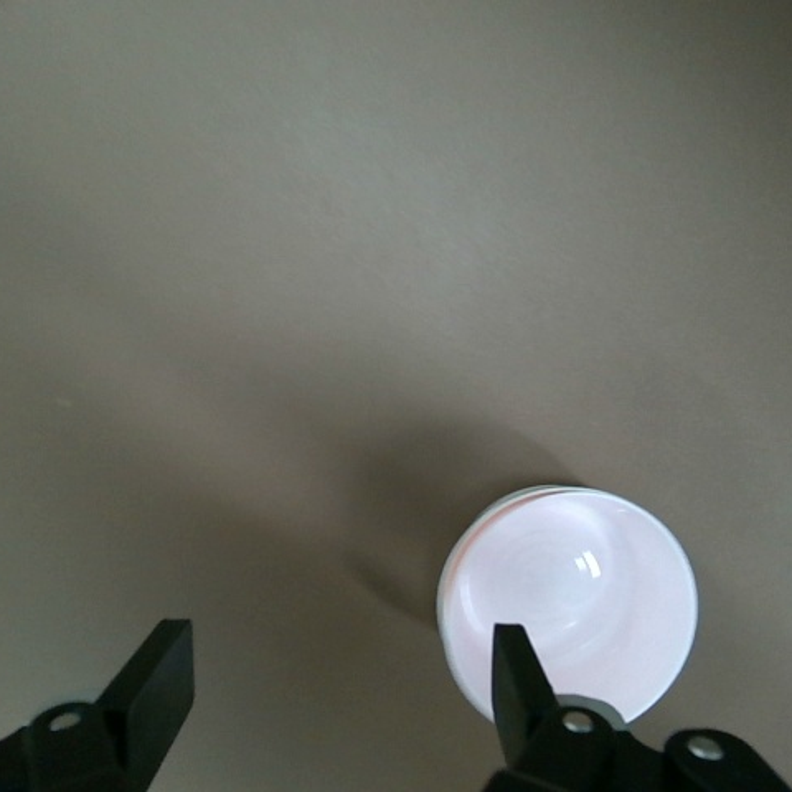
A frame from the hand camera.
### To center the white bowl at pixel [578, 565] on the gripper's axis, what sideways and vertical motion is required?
The gripper should go 4.6 inches to the right and 1.6 inches down.

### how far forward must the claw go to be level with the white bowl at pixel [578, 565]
Still 7.1 inches.

